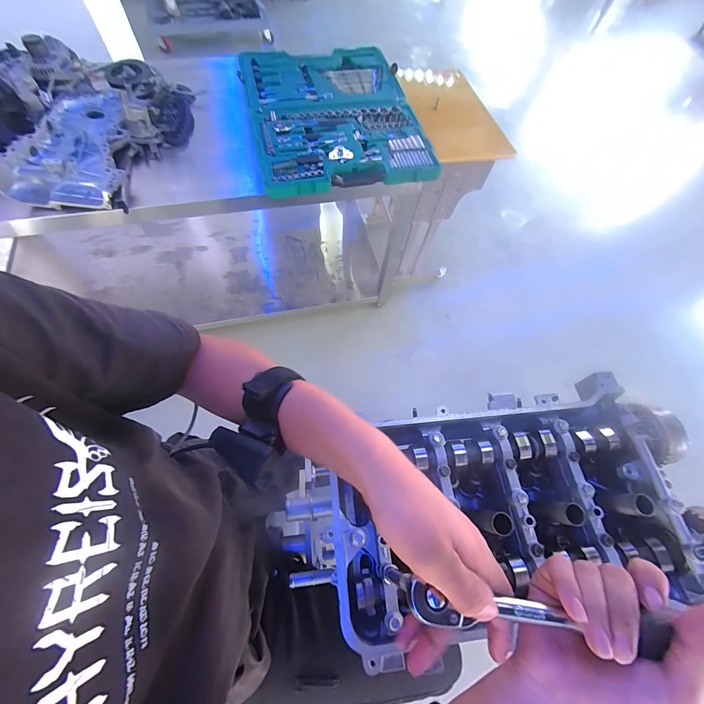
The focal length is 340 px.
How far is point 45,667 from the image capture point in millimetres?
158

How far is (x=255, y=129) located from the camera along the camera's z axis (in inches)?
43.69

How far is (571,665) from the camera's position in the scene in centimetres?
21.7

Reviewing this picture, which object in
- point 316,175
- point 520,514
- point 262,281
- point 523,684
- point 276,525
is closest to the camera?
point 523,684

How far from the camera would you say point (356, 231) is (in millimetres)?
1821

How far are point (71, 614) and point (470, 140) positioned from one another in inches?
71.06

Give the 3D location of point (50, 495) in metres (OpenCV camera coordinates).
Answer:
(-0.160, 0.076, 0.180)

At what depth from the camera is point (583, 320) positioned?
6.764 ft

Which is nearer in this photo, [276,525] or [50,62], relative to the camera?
[276,525]

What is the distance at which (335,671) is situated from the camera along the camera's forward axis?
433mm

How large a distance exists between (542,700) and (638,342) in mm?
2507

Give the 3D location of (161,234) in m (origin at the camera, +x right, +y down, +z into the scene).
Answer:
(-0.955, -0.588, 1.698)

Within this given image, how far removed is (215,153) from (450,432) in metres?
1.154

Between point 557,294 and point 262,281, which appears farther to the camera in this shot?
point 557,294

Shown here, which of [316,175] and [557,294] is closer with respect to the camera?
[316,175]

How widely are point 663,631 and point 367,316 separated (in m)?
1.475

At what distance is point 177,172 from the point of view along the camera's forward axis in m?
1.044

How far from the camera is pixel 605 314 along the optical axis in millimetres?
2116

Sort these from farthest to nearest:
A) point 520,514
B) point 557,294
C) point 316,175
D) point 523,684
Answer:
point 557,294 > point 316,175 > point 520,514 > point 523,684

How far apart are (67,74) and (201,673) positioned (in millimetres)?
1566

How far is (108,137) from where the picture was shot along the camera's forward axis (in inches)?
39.51

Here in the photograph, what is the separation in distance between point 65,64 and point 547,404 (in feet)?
5.276

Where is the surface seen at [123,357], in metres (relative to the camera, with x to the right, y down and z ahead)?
(-0.171, 0.004, 0.253)
